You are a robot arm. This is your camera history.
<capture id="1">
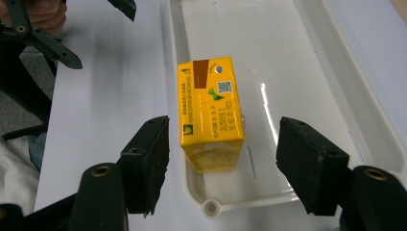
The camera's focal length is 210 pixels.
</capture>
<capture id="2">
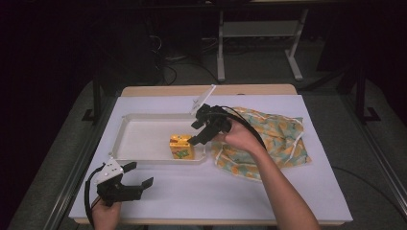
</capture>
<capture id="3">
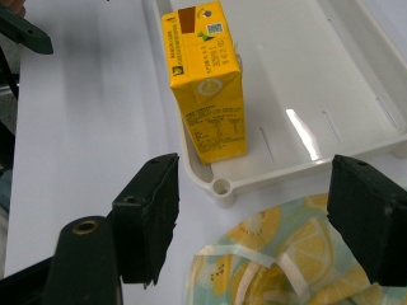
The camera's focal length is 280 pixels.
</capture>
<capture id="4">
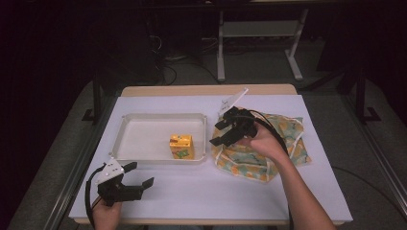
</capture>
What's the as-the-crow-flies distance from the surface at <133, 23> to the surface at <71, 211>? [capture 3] 23.2 cm
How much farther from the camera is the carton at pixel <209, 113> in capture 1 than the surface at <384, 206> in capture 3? 6.8 cm
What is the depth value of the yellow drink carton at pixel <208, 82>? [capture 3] 15.5 cm
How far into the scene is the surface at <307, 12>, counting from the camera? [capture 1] 29.5 cm
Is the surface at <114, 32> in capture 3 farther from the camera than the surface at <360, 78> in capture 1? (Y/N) Y
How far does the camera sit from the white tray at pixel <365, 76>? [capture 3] 25.7 cm
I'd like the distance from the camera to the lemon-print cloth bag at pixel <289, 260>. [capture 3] 14.2 cm
